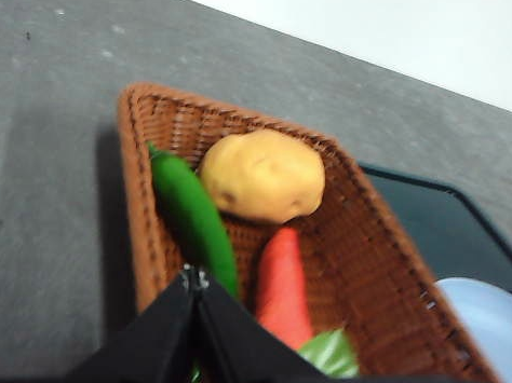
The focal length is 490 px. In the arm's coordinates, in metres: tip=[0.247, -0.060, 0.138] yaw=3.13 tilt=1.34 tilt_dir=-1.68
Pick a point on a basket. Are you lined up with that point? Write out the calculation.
Basket: pixel (376, 270)
Where the gripper would land if it went straight down: below the image
Error right in the image: about 0.163 m
Error up in the image: about 0.144 m
Image right, in the arm's axes = (cos(yaw), sin(yaw)) = (cos(3.13), sin(3.13)) = (-1.000, 0.012)
Image up, in the arm's axes = (-sin(yaw), cos(yaw)) = (-0.012, -1.000)
Move = error right * image right + error up * image up = 0.163 * (-1.000, 0.012) + 0.144 * (-0.012, -1.000) = (-0.165, -0.142) m
New position = tip + move = (0.247, -0.060) + (-0.165, -0.142) = (0.082, -0.202) m
Length of the move = sqrt((-0.165)^2 + (-0.142)^2) = 0.218 m
Lined up (within 0.02 m)? 0.218 >= 0.02, so no
